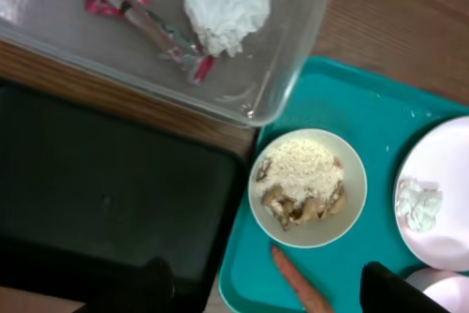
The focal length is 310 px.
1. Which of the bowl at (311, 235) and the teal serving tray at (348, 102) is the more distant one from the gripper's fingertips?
teal serving tray
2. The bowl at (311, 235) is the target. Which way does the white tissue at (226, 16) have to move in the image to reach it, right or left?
right
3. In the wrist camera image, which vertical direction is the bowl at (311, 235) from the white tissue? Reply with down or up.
down
